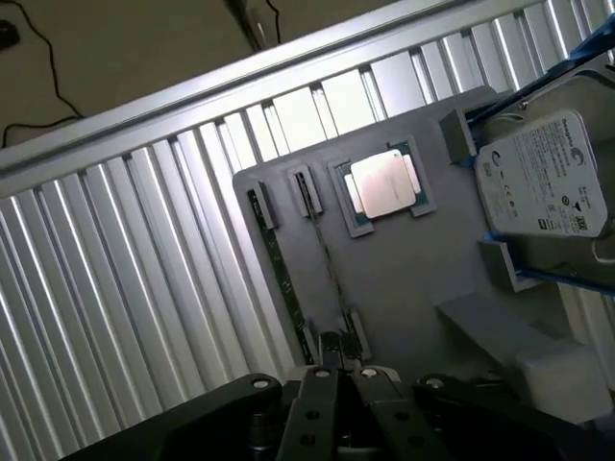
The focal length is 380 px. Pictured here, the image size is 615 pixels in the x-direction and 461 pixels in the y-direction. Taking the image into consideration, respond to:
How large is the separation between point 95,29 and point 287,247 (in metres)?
1.219

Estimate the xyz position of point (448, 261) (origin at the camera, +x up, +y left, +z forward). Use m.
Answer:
(-0.020, -0.106, 0.282)

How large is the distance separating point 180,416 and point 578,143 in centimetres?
18.4

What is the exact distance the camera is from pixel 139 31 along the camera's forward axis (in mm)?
1114

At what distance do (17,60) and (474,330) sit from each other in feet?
4.857

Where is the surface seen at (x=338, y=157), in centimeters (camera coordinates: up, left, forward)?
(5.8, -2.4, 28.4)

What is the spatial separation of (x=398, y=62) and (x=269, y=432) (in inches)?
10.68

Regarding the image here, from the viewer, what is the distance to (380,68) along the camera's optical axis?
28.5 cm

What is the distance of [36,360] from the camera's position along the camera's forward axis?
312 millimetres

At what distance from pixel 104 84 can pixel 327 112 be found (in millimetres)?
1105

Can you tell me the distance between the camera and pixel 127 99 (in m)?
1.127

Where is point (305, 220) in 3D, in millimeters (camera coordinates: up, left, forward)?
(11, 1, 287)

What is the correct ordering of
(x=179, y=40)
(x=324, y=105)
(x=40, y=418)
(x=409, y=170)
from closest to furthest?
(x=409, y=170)
(x=324, y=105)
(x=40, y=418)
(x=179, y=40)

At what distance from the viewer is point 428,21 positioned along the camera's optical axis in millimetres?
283

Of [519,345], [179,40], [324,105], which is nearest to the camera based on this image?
[519,345]

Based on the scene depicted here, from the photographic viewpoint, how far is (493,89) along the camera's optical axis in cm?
27.5

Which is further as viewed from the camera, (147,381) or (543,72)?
(147,381)

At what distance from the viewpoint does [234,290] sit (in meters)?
0.299

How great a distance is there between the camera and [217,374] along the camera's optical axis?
303 millimetres

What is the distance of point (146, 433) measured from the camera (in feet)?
0.257

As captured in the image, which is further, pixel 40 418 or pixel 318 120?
pixel 40 418

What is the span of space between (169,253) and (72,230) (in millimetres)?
83

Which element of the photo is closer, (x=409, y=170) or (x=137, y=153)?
(x=409, y=170)
